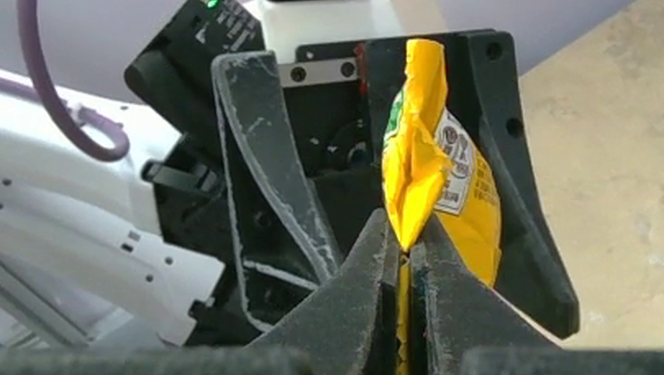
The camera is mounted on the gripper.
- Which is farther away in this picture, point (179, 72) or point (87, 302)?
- Point (87, 302).
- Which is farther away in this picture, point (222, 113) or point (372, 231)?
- Point (222, 113).
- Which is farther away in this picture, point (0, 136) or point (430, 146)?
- Point (0, 136).
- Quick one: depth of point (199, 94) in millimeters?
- ~342 mm.
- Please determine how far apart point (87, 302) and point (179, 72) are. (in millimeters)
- ~558 mm.
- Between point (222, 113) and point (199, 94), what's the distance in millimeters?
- ~90 mm.
